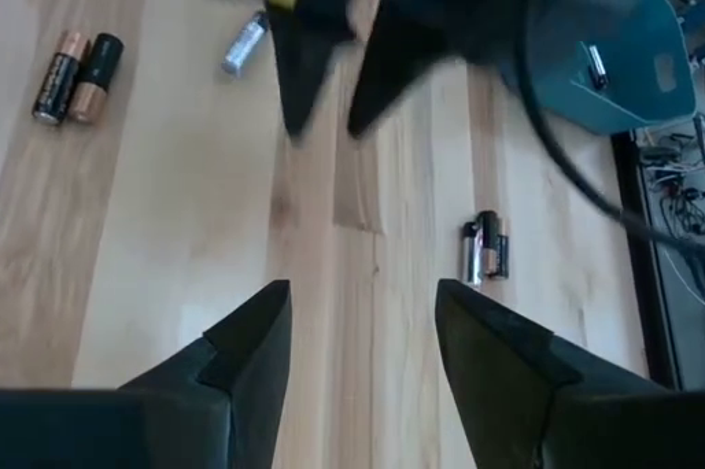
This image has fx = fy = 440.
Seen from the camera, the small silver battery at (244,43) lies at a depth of 27.6 centimeters.
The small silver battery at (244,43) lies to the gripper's left.
